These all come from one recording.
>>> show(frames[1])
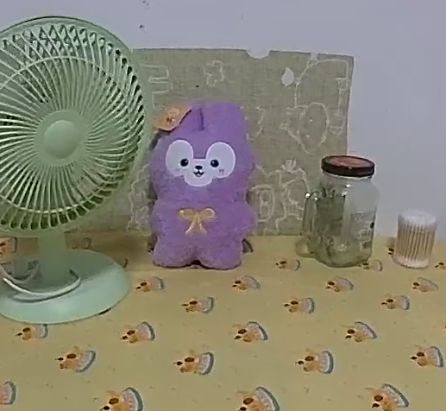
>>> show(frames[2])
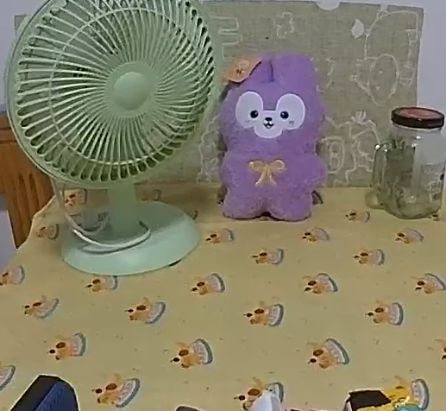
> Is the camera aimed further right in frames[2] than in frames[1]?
No
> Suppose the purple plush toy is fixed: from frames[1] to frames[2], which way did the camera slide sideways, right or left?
Left
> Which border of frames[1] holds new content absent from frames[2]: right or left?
Right
